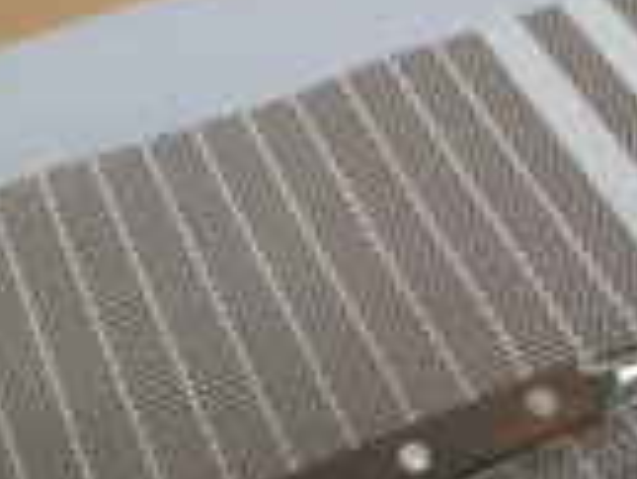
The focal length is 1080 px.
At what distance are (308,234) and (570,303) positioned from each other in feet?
0.188

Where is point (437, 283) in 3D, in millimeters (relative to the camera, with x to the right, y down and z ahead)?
(25, 10, 233)

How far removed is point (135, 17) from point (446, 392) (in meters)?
0.131

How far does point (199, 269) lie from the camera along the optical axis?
9.26 inches

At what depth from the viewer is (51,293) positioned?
0.760 ft

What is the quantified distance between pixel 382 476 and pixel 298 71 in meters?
0.111

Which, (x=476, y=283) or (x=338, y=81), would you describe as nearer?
(x=476, y=283)

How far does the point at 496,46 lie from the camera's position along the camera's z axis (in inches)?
10.70

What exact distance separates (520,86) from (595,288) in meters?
0.058

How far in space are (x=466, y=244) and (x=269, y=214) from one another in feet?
0.144

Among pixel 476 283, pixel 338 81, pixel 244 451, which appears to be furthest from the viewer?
pixel 338 81

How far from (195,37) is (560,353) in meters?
0.122

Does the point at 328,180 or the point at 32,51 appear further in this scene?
the point at 32,51

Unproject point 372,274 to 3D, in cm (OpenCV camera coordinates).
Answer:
(1.1, 0.8, 23.5)

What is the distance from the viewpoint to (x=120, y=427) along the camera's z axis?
0.704 ft

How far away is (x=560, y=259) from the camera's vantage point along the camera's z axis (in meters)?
0.236

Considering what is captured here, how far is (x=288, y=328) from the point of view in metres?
0.227

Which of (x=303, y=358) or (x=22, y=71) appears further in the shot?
(x=22, y=71)

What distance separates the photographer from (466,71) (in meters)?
0.267

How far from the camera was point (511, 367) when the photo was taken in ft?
0.728

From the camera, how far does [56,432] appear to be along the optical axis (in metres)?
0.214

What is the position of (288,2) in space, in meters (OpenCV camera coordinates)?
(-0.008, -0.061, 0.283)

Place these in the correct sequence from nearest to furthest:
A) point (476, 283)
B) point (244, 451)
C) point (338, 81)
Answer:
point (244, 451)
point (476, 283)
point (338, 81)
